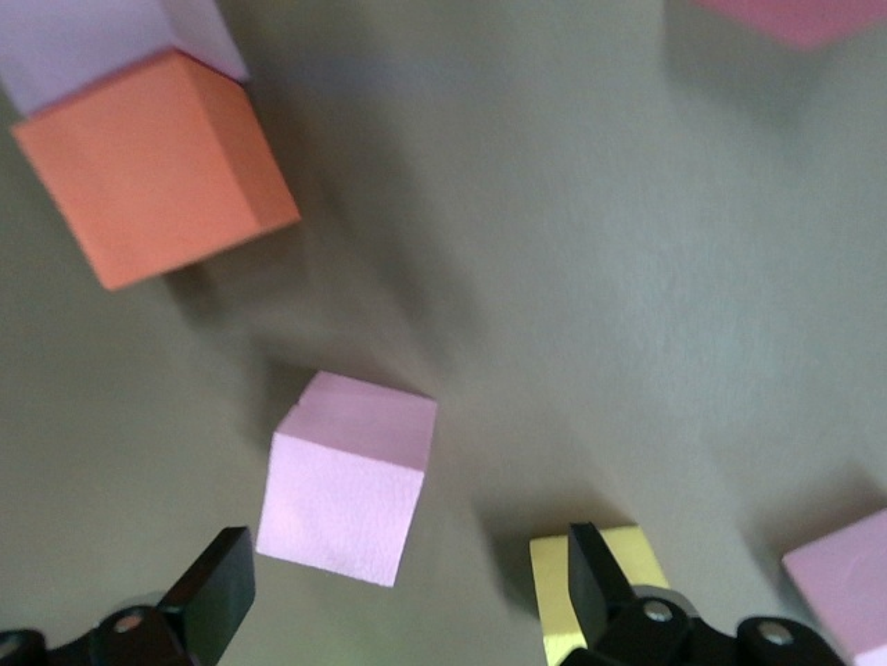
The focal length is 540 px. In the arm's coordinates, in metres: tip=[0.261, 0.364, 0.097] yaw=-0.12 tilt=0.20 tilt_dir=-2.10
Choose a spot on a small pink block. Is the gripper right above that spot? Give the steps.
Small pink block: pixel (352, 447)
Spot straight below the gripper: (431, 431)
Offset right in the image ≈ -0.029 m
Offset up in the image ≈ 0.003 m
Image right, in the arm's axes = (cos(yaw), sin(yaw)) = (cos(-0.12), sin(-0.12)) = (0.993, -0.120)
Image up, in the arm's axes = (-sin(yaw), cos(yaw)) = (0.120, 0.993)
Move = offset right × image right + offset up × image up = -0.029 × (0.993, -0.120) + 0.003 × (0.120, 0.993) = (-0.028, 0.006) m
Target = tip + move = (0.261, 0.364) + (-0.028, 0.006) = (0.233, 0.370) m
Distance to move = √((-0.028)² + 0.006²) = 0.029 m
Lined up (within 0.02 m)? 0.029 ≥ 0.02, so no
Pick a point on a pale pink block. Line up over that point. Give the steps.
Pale pink block: pixel (60, 45)
Spot straight below the gripper: (431, 431)
Offset right in the image ≈ -0.112 m
Offset up in the image ≈ 0.144 m
Image right, in the arm's axes = (cos(yaw), sin(yaw)) = (cos(-0.12), sin(-0.12)) = (0.993, -0.120)
Image up, in the arm's axes = (-sin(yaw), cos(yaw)) = (0.120, 0.993)
Move = offset right × image right + offset up × image up = -0.112 × (0.993, -0.120) + 0.144 × (0.120, 0.993) = (-0.094, 0.156) m
Target = tip + move = (0.261, 0.364) + (-0.094, 0.156) = (0.167, 0.520) m
Distance to move = √((-0.094)² + 0.156²) = 0.182 m
Lined up before the move (within 0.02 m)? 0.182 ≥ 0.02, so no
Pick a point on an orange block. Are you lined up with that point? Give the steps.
Orange block: pixel (155, 163)
Spot straight below the gripper: (431, 431)
Offset right in the image ≈ -0.088 m
Offset up in the image ≈ 0.108 m
Image right, in the arm's axes = (cos(yaw), sin(yaw)) = (cos(-0.12), sin(-0.12)) = (0.993, -0.120)
Image up, in the arm's axes = (-sin(yaw), cos(yaw)) = (0.120, 0.993)
Move = offset right × image right + offset up × image up = -0.088 × (0.993, -0.120) + 0.108 × (0.120, 0.993) = (-0.074, 0.118) m
Target = tip + move = (0.261, 0.364) + (-0.074, 0.118) = (0.187, 0.482) m
Distance to move = √((-0.074)² + 0.118²) = 0.139 m
Lined up (within 0.02 m)? 0.139 ≥ 0.02, so no
